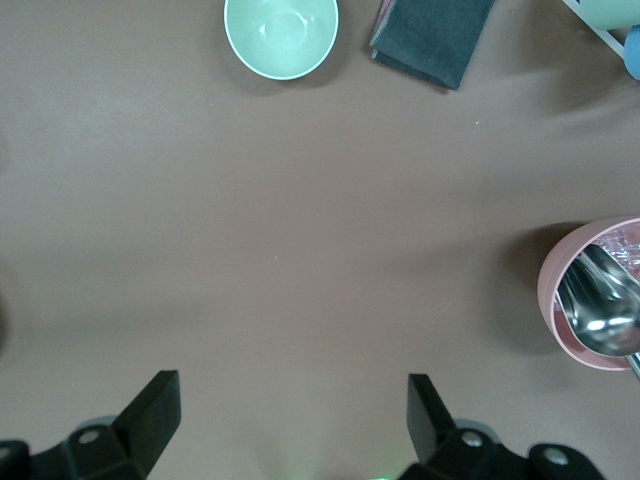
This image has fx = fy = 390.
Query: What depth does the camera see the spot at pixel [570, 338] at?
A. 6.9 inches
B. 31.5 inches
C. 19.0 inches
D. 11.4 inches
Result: C. 19.0 inches
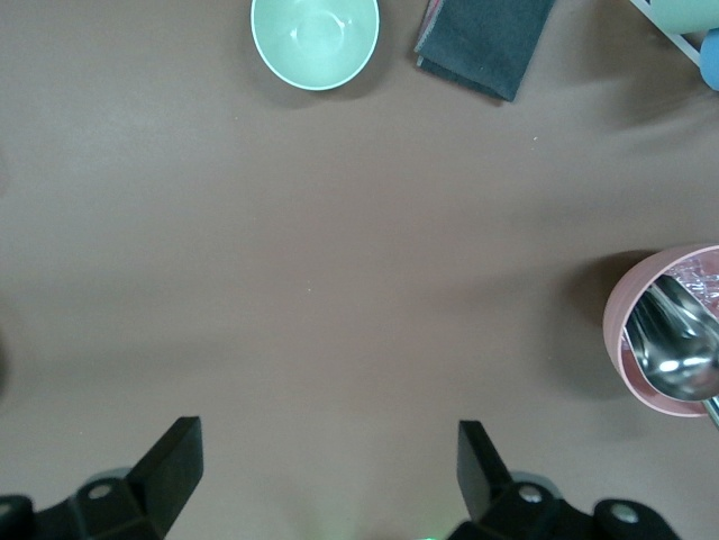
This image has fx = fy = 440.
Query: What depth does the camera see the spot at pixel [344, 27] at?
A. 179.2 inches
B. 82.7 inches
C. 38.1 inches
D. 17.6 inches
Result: D. 17.6 inches
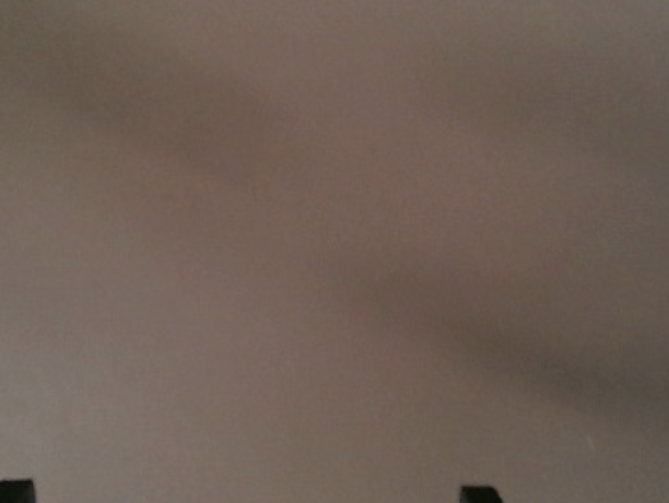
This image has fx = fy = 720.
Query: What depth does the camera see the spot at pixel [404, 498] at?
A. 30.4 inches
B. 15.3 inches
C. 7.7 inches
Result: B. 15.3 inches
